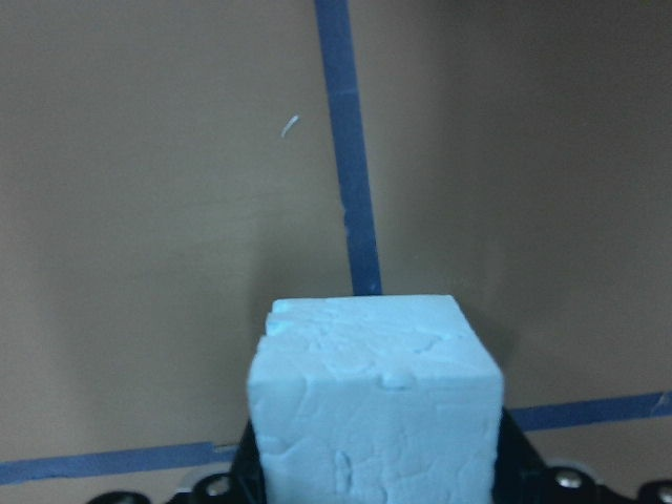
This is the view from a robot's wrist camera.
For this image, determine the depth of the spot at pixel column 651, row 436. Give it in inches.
The spot at pixel column 651, row 436 sits 7.0 inches from the camera.
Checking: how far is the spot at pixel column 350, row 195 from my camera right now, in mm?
Seen from the camera, the spot at pixel column 350, row 195 lies at a depth of 159 millimeters.
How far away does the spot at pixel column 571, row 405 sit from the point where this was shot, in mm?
The spot at pixel column 571, row 405 sits 175 millimeters from the camera.
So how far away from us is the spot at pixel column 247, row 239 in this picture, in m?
From the lens, the spot at pixel column 247, row 239 is about 0.163 meters away.
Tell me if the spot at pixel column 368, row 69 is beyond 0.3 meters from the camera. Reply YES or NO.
NO.
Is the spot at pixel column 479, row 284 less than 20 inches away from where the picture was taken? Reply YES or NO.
YES.
